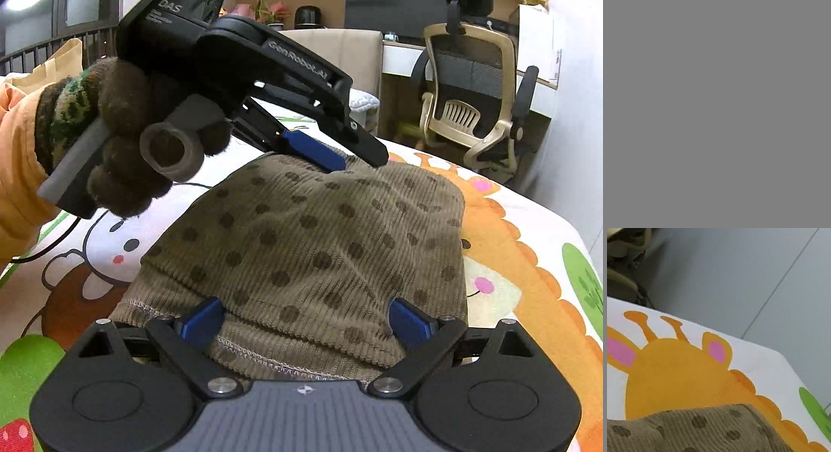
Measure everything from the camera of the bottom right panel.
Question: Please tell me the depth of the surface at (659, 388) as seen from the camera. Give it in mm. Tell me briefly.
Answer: Relative to the camera, the surface at (659, 388) sits at a depth of 268 millimetres.

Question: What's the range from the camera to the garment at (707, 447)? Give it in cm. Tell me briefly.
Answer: The garment at (707, 447) sits 16.0 centimetres from the camera.

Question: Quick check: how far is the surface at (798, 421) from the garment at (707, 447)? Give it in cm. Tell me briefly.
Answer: Measured point to point, the surface at (798, 421) and the garment at (707, 447) are 21.4 centimetres apart.

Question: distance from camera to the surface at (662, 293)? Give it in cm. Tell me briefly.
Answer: From where the picture was taken, the surface at (662, 293) is about 146.8 centimetres away.

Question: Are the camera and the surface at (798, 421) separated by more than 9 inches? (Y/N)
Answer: Y.

